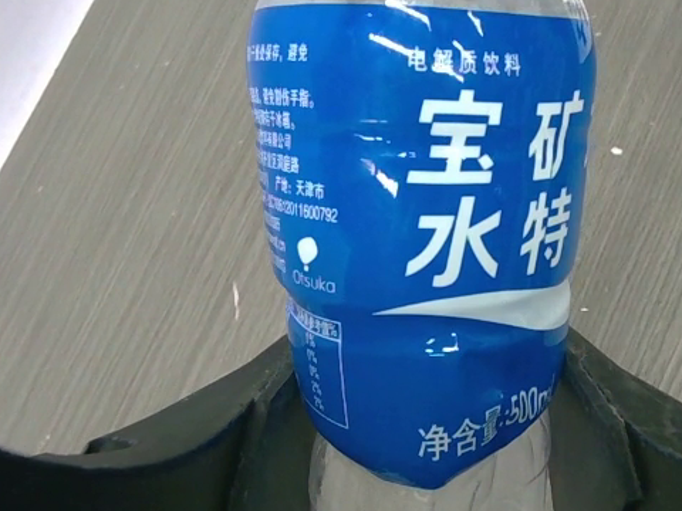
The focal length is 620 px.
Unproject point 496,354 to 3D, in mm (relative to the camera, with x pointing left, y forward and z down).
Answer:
(-23, 88, 15)

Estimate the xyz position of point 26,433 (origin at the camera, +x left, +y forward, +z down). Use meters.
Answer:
(0.216, 0.470, 0.125)

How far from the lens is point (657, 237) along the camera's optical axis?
26.2 centimetres

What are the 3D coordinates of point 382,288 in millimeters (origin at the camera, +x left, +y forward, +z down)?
(-6, 85, 5)

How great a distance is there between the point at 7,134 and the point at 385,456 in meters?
0.610

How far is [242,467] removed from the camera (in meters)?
0.082

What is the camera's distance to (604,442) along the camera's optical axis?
0.083 metres

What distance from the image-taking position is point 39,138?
1.899ft

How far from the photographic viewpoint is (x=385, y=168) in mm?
81

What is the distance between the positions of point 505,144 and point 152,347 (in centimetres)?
38.0

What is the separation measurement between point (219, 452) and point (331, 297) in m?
0.025

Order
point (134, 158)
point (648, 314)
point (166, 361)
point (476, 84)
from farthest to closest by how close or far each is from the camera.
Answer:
point (134, 158) > point (166, 361) > point (648, 314) > point (476, 84)

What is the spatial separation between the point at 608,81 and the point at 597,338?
13.3 centimetres

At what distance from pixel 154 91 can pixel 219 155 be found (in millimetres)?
107

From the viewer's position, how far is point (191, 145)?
1.520ft

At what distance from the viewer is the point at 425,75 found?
3.04 inches

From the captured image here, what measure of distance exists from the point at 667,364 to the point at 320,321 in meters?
0.213

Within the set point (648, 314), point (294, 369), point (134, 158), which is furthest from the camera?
point (134, 158)

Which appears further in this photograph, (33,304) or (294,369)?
(33,304)

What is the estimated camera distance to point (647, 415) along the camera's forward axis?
80 mm

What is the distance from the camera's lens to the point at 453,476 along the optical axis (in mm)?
95

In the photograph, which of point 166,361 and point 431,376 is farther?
point 166,361

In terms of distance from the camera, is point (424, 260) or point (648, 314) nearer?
point (424, 260)
